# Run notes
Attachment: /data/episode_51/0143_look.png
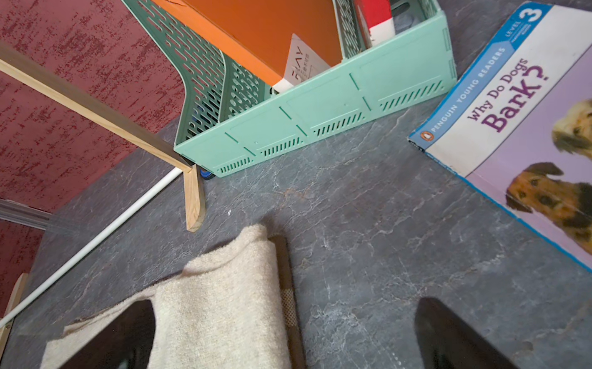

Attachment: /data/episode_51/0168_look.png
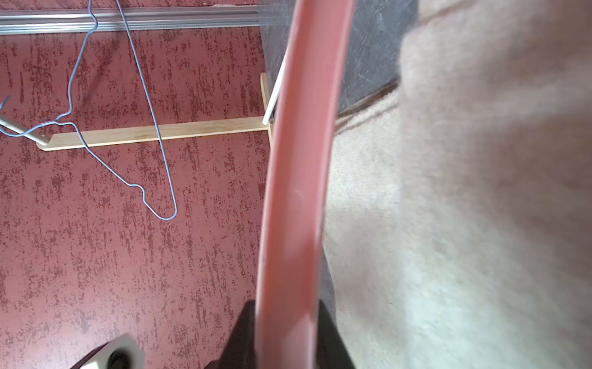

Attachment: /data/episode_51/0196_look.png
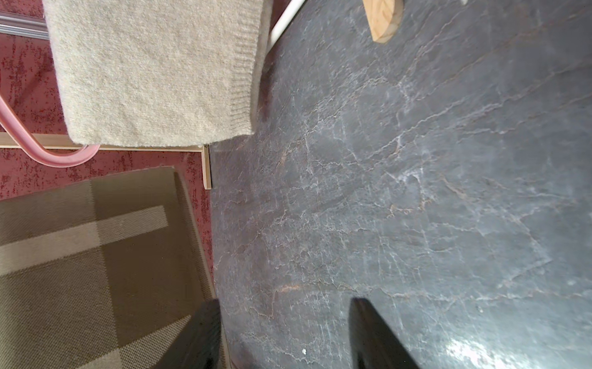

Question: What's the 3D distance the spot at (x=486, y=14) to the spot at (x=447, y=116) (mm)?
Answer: The distance is about 65 millimeters.

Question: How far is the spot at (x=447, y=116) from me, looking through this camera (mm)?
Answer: 211 millimeters from the camera.

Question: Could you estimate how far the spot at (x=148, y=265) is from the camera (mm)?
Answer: The depth is 344 millimeters.

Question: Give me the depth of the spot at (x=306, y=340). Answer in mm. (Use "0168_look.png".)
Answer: It's about 76 millimeters away.

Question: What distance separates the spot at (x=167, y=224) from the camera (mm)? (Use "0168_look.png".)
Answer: 633 millimeters from the camera.

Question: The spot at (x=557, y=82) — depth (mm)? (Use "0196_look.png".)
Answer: Its depth is about 160 millimeters.

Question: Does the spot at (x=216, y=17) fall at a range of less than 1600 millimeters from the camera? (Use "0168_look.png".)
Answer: yep

